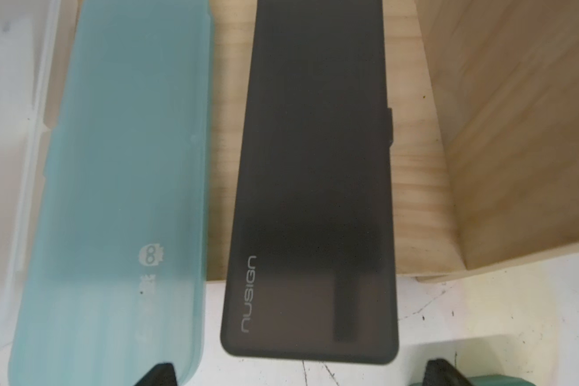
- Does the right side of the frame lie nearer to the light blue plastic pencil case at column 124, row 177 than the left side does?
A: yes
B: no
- B: no
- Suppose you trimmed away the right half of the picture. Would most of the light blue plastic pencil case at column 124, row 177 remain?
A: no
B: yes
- B: yes
